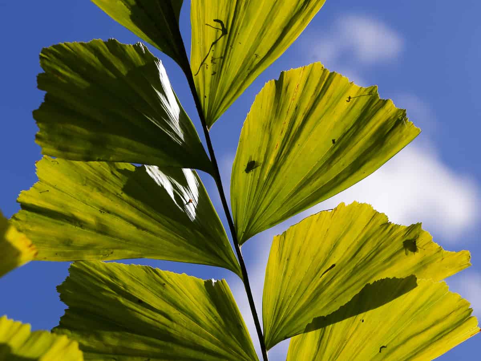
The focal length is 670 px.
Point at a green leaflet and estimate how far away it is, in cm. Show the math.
Position in the image: (122, 214)
Opposite edges: (19, 201), (223, 228)
Size in pixels = √((223 - 19)² + (228 - 201)²) = 206 px
Physical size ≈ 14.0 cm
Distance from the camera = focal length × physical size / size in pixels = 670 × 14.0 / 206 = 45.5 cm
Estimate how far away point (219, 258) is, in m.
0.484
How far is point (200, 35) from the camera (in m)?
0.466
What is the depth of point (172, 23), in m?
0.455
